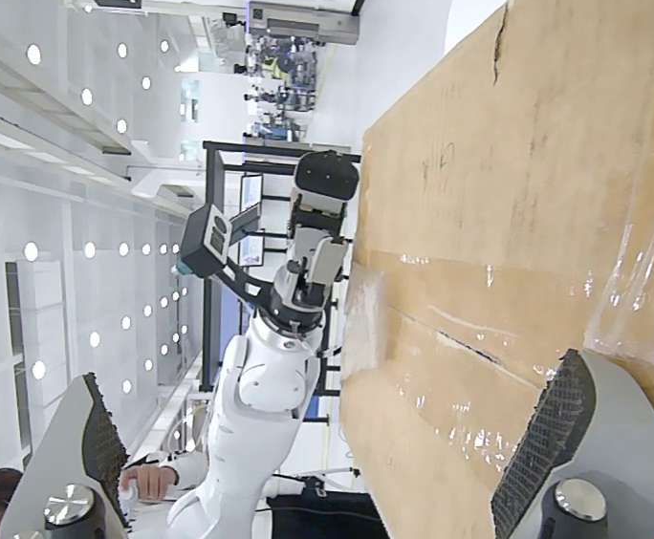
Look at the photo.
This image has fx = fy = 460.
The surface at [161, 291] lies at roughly 20.8 feet from the camera.
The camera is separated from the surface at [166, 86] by 19.3 feet.
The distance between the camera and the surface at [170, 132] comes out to 19.5 feet.
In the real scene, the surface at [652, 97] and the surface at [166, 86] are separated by 21.2 feet, point to point.
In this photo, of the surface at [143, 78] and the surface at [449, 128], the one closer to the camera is the surface at [449, 128].
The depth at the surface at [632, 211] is 0.3 feet.
